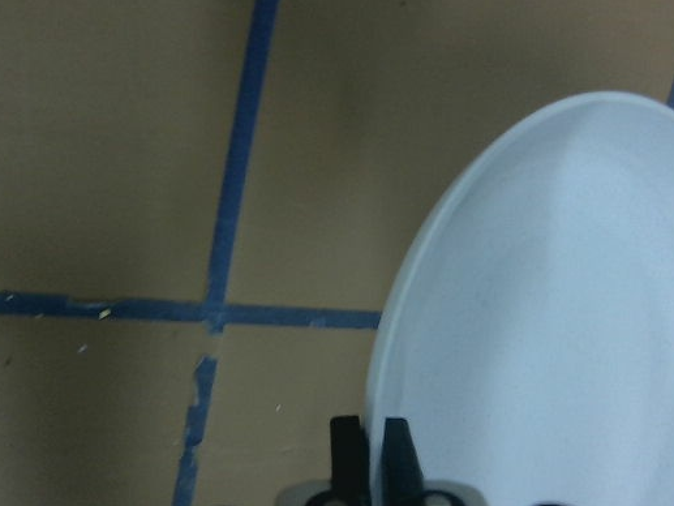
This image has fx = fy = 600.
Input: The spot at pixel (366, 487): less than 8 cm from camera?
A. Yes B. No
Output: B
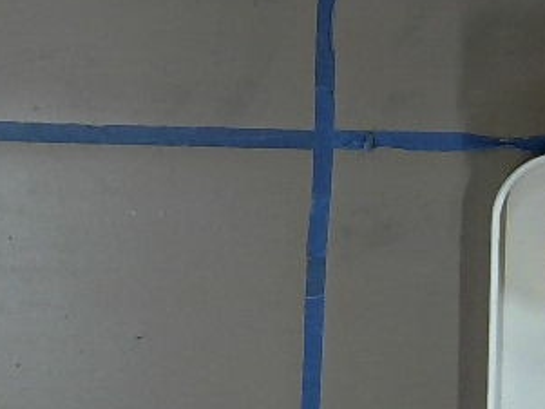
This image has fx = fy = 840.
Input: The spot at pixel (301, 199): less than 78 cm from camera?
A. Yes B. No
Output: A
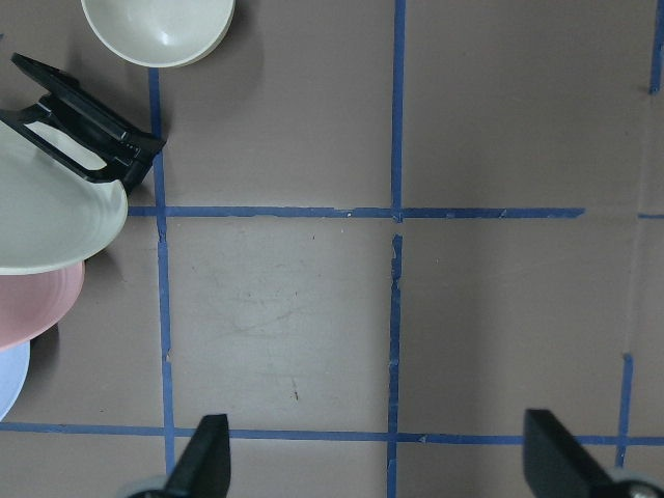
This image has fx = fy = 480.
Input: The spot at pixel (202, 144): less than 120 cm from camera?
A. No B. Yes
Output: B
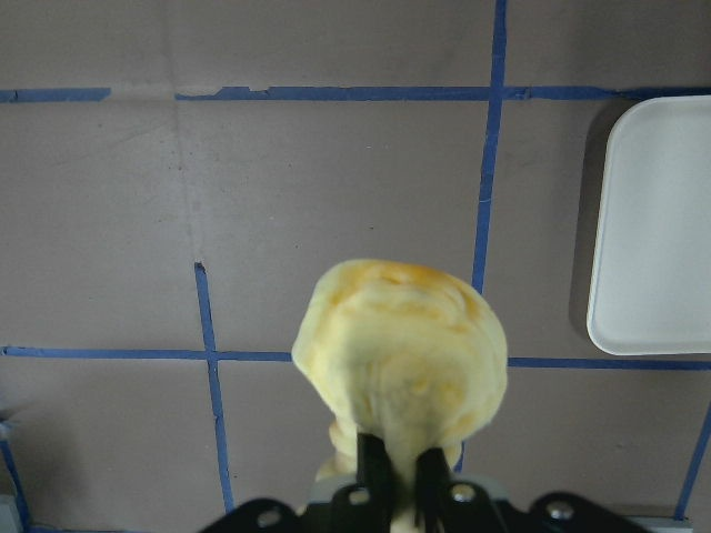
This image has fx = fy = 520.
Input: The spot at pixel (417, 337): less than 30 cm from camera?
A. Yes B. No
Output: A
